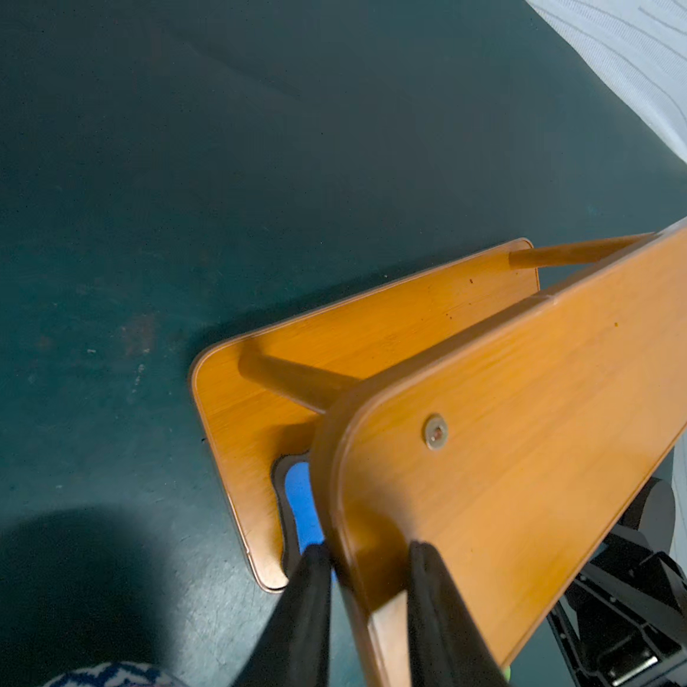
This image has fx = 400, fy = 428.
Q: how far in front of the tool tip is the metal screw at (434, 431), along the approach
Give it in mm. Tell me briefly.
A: 20 millimeters along the approach axis.
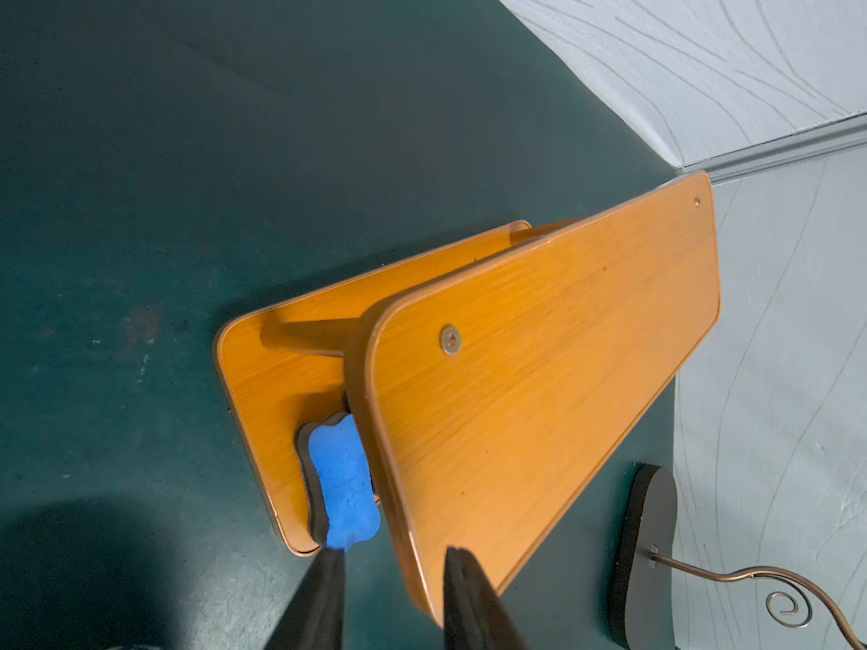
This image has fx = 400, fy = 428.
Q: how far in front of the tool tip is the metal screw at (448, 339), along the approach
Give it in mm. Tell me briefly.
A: 30 millimeters along the approach axis.
